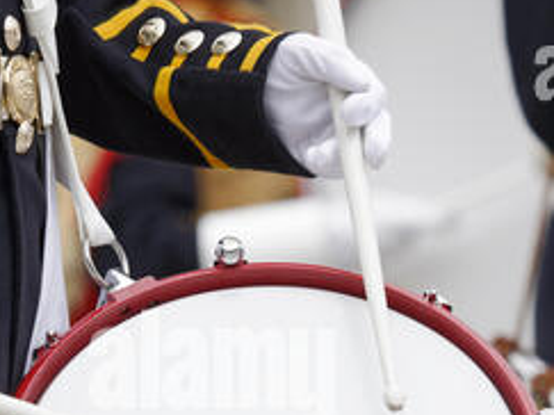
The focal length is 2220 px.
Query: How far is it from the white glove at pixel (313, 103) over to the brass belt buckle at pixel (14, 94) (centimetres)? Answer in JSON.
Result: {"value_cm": 23.2}
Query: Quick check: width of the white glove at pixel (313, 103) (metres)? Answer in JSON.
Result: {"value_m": 0.107}
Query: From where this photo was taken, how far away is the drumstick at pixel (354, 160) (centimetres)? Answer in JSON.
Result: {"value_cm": 150.9}
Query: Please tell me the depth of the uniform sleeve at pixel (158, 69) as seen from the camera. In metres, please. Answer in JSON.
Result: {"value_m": 1.552}
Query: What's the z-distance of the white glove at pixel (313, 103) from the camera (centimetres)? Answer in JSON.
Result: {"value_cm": 155.0}
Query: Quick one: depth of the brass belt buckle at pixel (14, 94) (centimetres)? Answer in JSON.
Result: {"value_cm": 143.0}
